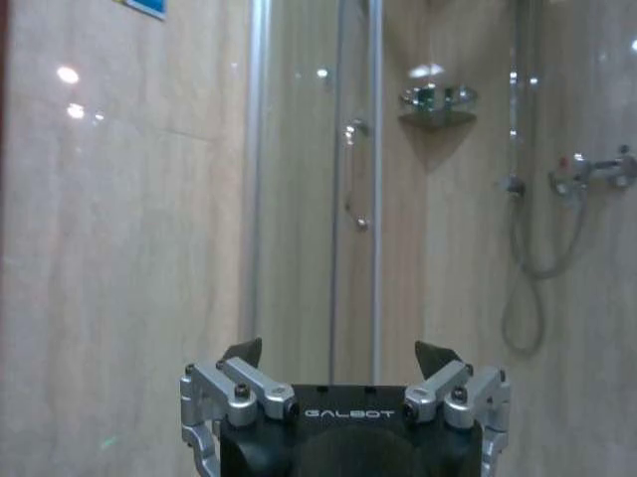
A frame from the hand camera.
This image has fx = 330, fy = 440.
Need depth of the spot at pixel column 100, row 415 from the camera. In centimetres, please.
71.8
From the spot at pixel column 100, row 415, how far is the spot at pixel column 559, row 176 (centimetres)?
136.5
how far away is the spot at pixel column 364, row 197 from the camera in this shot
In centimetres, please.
60.9
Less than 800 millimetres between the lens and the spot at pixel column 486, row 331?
No
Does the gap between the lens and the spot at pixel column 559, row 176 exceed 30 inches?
Yes
